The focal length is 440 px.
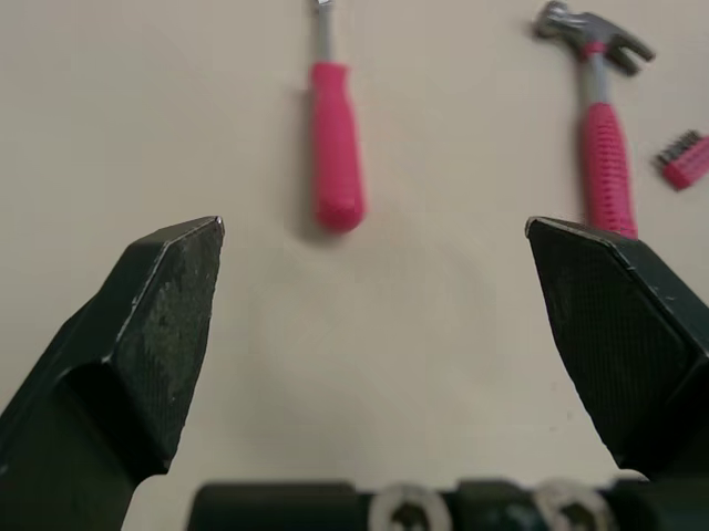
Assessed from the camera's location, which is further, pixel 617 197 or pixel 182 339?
pixel 617 197

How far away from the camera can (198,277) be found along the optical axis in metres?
0.082

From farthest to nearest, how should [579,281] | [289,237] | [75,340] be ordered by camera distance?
[289,237] > [579,281] > [75,340]

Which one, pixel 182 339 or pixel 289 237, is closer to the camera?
pixel 182 339

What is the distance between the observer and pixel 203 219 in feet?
0.309

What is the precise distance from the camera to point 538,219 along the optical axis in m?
0.095

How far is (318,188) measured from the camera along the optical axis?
7.44 inches

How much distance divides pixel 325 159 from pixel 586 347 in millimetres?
145

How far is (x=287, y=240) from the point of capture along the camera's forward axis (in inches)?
7.07

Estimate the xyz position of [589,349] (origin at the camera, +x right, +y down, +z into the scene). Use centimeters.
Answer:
(4.0, 1.4, 7.3)

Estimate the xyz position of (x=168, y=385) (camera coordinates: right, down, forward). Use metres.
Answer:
(-0.029, 0.019, 0.067)

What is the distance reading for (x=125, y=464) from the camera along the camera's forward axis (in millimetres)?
63

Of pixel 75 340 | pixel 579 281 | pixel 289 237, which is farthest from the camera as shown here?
pixel 289 237

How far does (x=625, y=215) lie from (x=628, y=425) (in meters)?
0.174

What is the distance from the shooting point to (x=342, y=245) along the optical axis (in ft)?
0.606

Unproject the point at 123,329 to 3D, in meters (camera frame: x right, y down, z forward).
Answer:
(-0.030, 0.008, 0.056)

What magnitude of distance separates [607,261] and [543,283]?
0.024m

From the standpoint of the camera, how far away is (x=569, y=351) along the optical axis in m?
0.080

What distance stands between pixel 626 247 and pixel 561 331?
0.022m

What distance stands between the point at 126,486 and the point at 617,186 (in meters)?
0.234

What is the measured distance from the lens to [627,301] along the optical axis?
0.211ft
